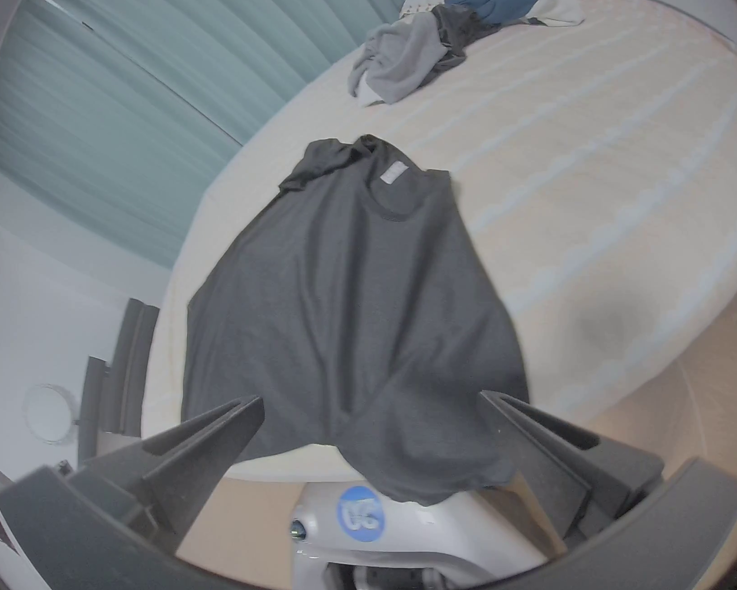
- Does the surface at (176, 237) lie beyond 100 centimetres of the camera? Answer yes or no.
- yes
